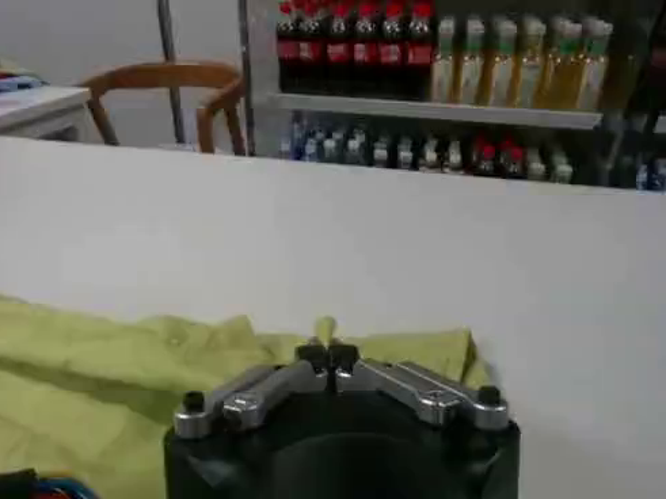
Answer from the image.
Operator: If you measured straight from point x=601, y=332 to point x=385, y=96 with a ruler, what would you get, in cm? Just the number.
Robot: 104
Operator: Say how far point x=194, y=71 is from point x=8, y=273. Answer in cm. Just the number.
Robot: 146
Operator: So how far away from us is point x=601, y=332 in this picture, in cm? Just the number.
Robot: 32
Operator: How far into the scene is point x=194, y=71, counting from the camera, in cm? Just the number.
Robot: 164
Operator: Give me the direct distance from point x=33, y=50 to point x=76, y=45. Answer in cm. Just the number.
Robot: 25
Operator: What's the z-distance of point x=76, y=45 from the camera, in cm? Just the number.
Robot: 200
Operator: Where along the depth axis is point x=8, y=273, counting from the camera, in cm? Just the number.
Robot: 37
